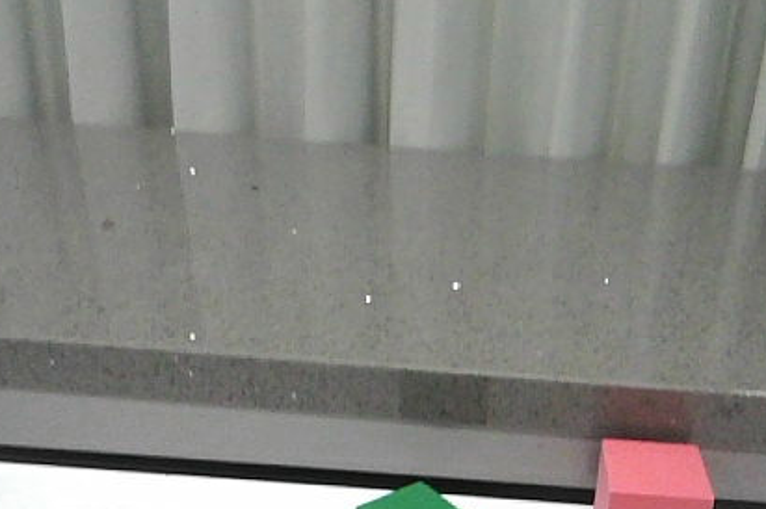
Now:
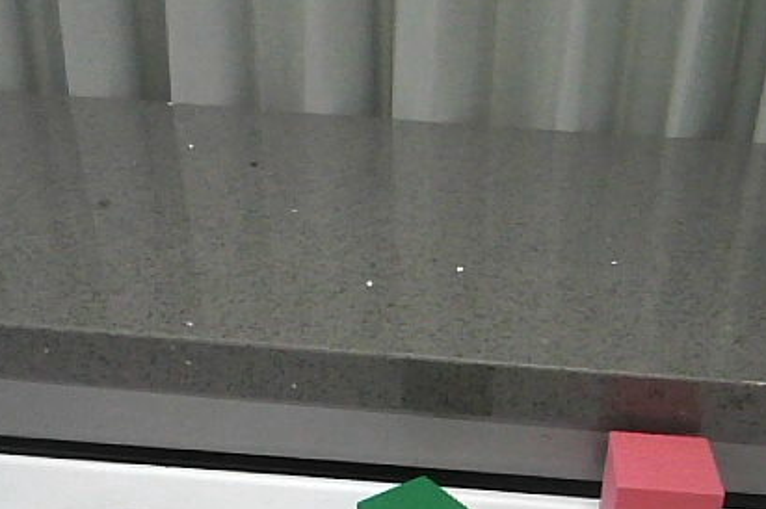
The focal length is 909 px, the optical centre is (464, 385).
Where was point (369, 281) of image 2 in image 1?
[367, 297]
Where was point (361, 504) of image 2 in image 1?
[360, 508]
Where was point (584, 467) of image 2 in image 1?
[578, 474]
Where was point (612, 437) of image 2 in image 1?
[605, 445]
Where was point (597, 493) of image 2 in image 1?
[590, 499]
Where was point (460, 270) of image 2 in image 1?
[456, 287]
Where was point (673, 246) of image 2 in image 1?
[664, 265]
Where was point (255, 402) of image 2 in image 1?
[255, 412]
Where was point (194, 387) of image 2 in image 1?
[195, 397]
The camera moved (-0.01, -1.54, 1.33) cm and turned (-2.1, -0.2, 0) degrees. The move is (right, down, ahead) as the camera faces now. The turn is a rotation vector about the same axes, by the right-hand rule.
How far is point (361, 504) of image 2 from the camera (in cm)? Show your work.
Same point in image 1: (360, 508)
Lens distortion: small
With the camera's turn undone = (360, 508) rotated by (2.1, 0.2, 0) degrees = (364, 474)
Shift in y = 474 - 504 = -30 px
Pixels from centre = 474 - 385 = 89 px
Depth = (focal length × move down - pixels from centre × move ahead) / shift = (909 × (-1.54) - 89 × 1.33) / (-30) = (-1399.86 - 118.37) / (-30) = -1518.23 / (-30) = 50.6 cm
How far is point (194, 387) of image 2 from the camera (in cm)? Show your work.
Same point in image 1: (195, 397)
Lens distortion: small
With the camera's turn undone = (195, 397) rotated by (2.1, 0.2, 0) degrees = (198, 364)
Shift in y = 364 - 387 = -23 px
Pixels from centre = 364 - 385 = -21 px
Depth = (focal length × move down - pixels from centre × move ahead) / shift = (909 × (-1.54) - (-21) × 1.33) / (-23) = (-1399.86 - (-27.93)) / (-23) = -1371.93 / (-23) = 59.6 cm
